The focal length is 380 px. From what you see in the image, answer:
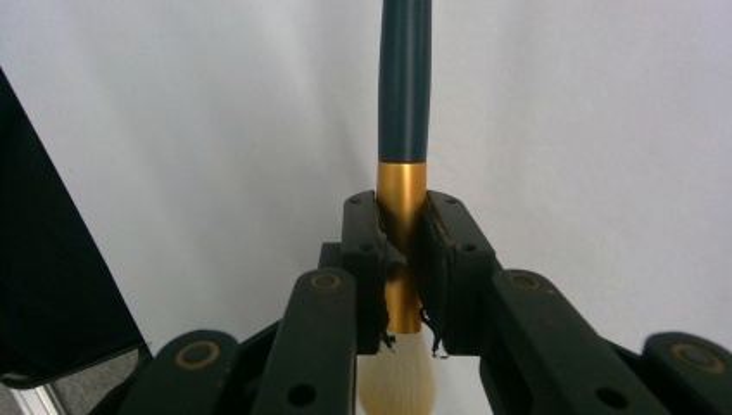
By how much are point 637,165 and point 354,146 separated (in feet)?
0.40

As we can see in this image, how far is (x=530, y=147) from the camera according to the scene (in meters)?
0.16

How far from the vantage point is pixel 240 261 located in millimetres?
174

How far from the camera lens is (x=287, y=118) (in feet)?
0.54

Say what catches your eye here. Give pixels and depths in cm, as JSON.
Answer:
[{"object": "makeup brush", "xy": [404, 104], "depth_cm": 9.0}]

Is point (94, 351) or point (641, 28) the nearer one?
point (641, 28)

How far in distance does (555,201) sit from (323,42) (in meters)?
0.12

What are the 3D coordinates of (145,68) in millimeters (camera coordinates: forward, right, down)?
(163, -96, -61)

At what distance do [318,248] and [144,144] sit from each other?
91 millimetres

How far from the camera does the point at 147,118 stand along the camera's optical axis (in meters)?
0.17

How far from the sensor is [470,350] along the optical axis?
80mm

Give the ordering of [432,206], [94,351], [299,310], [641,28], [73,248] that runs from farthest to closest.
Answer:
1. [94,351]
2. [73,248]
3. [641,28]
4. [432,206]
5. [299,310]

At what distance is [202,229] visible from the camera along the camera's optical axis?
173 millimetres

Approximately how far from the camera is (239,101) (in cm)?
16.3

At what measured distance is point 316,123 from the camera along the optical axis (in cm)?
16.3

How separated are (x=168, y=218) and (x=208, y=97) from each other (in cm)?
5.8

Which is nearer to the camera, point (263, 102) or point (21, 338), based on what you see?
point (263, 102)

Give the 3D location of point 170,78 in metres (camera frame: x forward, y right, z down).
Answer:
(0.163, -0.085, -0.056)
